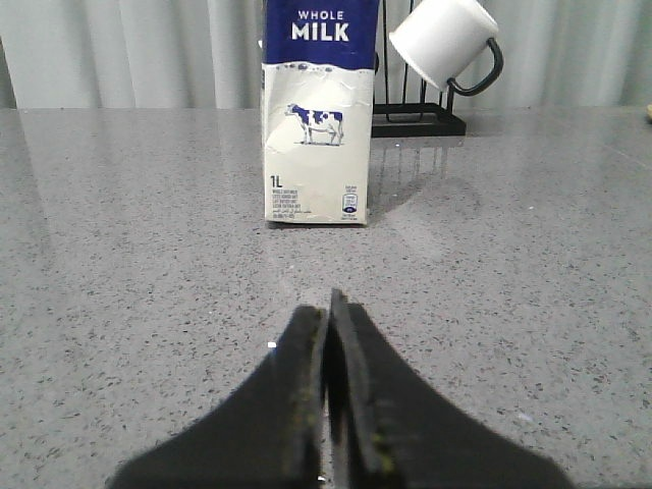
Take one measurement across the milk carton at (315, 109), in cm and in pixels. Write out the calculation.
Actual size ≈ 7.2 cm
Endpoints: (262, 107), (371, 113)
Apparent size = √((371 − 262)² + (113 − 107)²) = 109 px
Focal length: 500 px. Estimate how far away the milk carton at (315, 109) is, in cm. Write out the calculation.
Depth = focal length × actual size / apparent size = 500 × 7.2 / 109 = 33.0 cm
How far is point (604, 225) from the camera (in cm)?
36.8
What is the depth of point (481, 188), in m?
0.439
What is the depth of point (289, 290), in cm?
28.8
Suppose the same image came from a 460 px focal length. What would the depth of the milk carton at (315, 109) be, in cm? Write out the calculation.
Depth = focal length × actual size / apparent size = 460 × 7.2 / 109 = 30.4 cm
